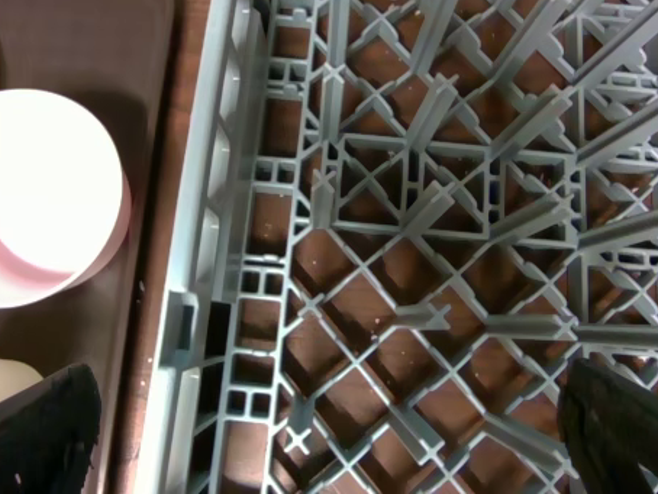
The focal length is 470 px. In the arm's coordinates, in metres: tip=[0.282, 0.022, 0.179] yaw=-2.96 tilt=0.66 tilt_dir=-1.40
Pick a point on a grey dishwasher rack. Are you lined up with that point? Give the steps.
Grey dishwasher rack: pixel (471, 190)
Where the gripper would land, going straight down: (319, 364)
Error right in the picture ~ 0.093 m
Error up in the picture ~ 0.104 m
Picture right, in the arm's axes = (cos(yaw), sin(yaw)) = (cos(-2.96), sin(-2.96)) = (-0.984, -0.181)
Picture up, in the arm's axes = (-sin(yaw), cos(yaw)) = (0.181, -0.984)
Move = error right * picture right + error up * picture up = 0.093 * (-0.984, -0.181) + 0.104 * (0.181, -0.984) = (-0.073, -0.119) m
New position = tip + move = (0.282, 0.022) + (-0.073, -0.119) = (0.209, -0.097) m
Distance to move = sqrt((-0.073)**2 + (-0.119)**2) = 0.140 m
Lined up (within 0.02 m)? 0.140 >= 0.02, so no
